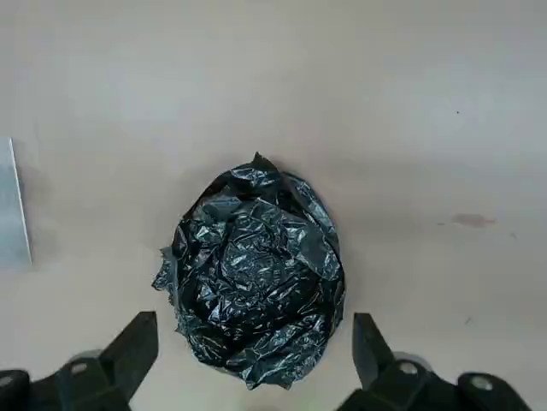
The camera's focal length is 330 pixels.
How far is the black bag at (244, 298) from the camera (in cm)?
58.1
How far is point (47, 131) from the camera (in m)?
0.55
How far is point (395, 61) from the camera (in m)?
0.53
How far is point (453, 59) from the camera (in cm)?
53.0
